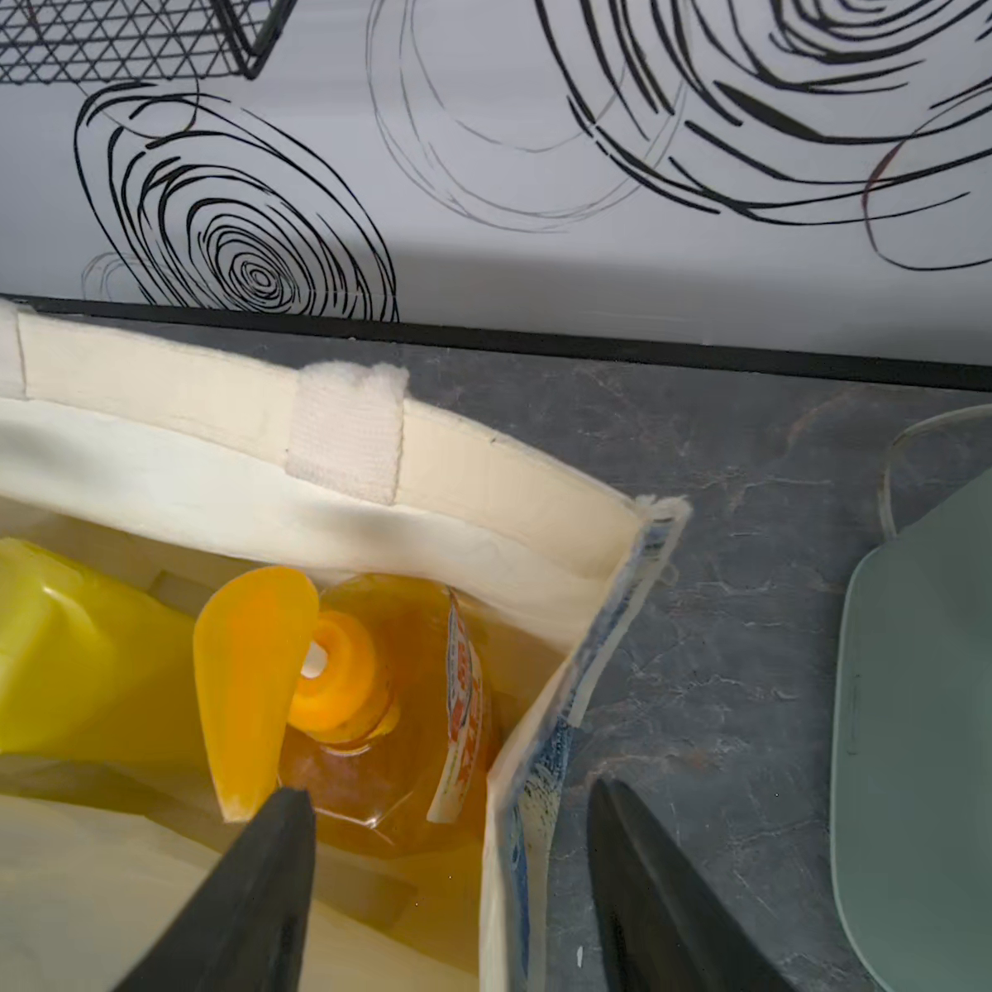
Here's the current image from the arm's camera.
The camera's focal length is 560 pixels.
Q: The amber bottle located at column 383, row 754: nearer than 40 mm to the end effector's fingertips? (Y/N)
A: N
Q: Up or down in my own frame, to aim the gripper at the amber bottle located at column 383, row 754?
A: down
